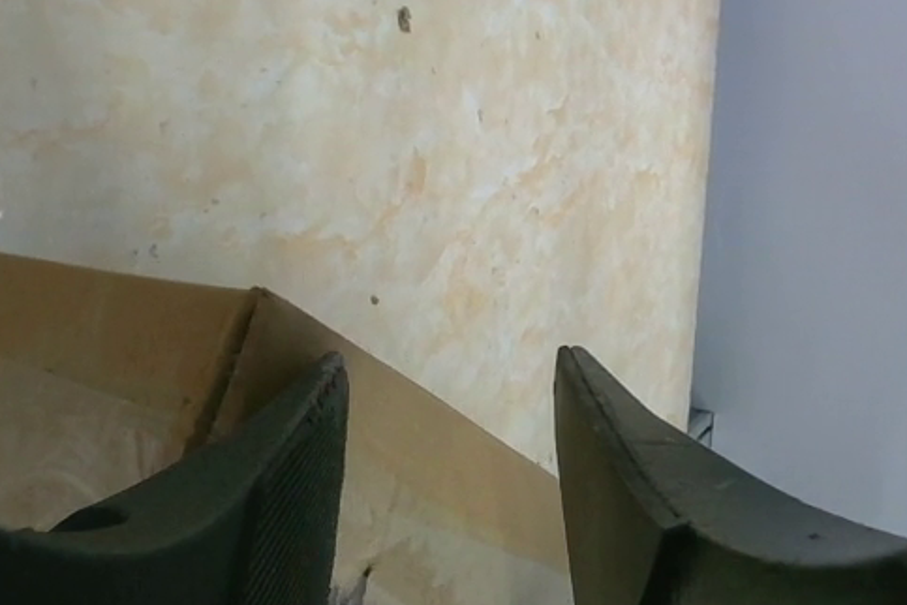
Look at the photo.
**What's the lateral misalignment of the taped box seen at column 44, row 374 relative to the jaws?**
left 78 mm

